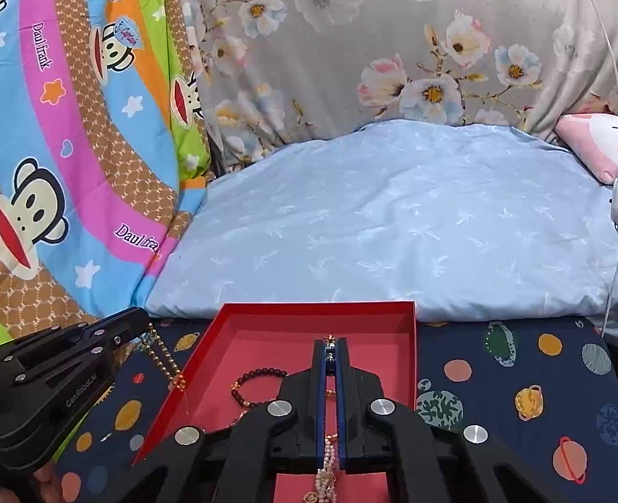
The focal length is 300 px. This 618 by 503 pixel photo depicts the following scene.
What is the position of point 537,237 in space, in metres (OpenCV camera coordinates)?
(0.354, -0.030, 0.364)

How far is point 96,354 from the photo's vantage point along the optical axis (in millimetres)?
114

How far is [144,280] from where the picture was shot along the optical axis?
0.48 metres

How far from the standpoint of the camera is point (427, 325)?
0.33 m

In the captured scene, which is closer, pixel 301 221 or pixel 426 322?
pixel 426 322

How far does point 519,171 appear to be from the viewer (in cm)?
60.1

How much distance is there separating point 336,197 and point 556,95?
0.85 metres

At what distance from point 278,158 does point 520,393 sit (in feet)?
3.04

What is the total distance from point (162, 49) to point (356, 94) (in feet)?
2.21

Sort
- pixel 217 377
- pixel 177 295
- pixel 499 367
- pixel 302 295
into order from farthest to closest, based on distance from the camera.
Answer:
pixel 177 295 → pixel 302 295 → pixel 217 377 → pixel 499 367

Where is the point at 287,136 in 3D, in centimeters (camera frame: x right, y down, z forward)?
(-8.6, -43.5, 107.2)

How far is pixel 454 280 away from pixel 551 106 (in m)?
0.87

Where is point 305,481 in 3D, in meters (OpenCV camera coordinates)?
(-0.007, 0.197, 0.201)

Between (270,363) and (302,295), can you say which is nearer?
(270,363)

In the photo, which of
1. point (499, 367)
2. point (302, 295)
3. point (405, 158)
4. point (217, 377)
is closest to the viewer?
point (499, 367)

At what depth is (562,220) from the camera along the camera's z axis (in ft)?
1.27

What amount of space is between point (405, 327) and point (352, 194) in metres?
0.37

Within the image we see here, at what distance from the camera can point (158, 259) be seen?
1.739 feet

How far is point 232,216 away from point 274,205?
100mm

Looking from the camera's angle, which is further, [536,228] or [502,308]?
[536,228]

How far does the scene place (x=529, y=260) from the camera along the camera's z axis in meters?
0.33

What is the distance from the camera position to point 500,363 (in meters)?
0.25

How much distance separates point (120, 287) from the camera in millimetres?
441
